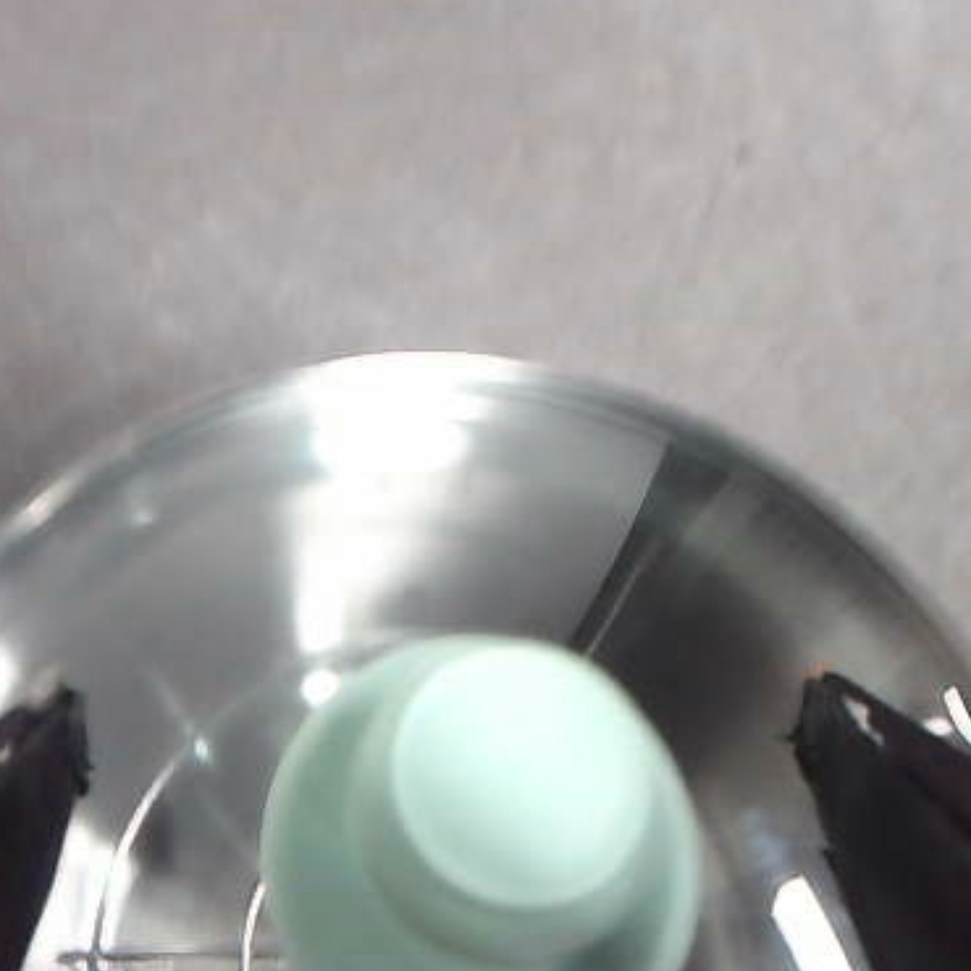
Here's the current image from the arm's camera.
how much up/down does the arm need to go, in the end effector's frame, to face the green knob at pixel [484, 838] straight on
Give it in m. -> 0.006 metres down.
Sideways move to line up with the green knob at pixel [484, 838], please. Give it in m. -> 0.003 metres right.
